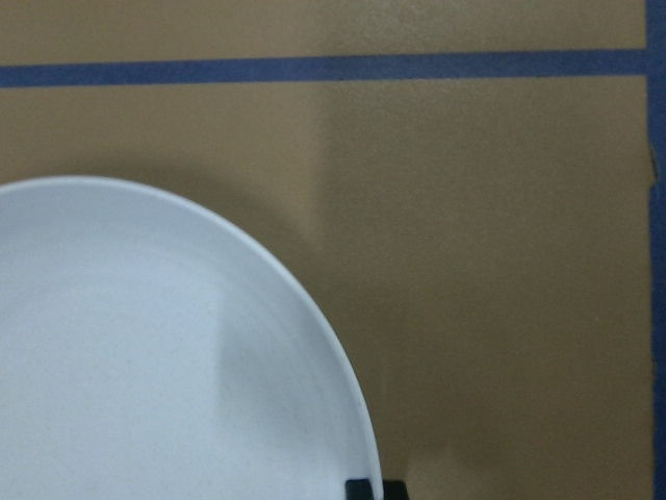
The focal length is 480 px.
Not the pixel distance, the real one: how far is the surface at (156, 46) from the surface at (590, 308)? I need it in centimeters.
19.7 centimetres.
Not the pixel distance, the real one: how far is the surface at (380, 61) from the surface at (322, 129)? I need it in centimeters.
3.4 centimetres.
Not the pixel distance, the real one: how far is the surface at (224, 389) from the surface at (455, 290)? I need it in centimeters.
9.4 centimetres.
Estimate the distance from the camera to the surface at (159, 467). I need it in centimeters.
18.5 centimetres.
